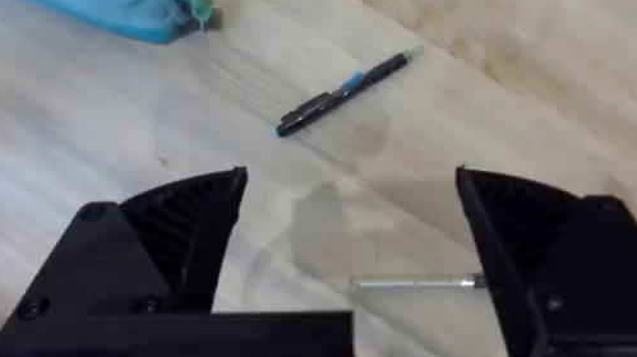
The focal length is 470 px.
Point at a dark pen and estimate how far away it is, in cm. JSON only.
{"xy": [312, 111], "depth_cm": 40.1}
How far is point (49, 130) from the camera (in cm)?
41.3
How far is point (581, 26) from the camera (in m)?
0.411
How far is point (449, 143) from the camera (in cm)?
40.5
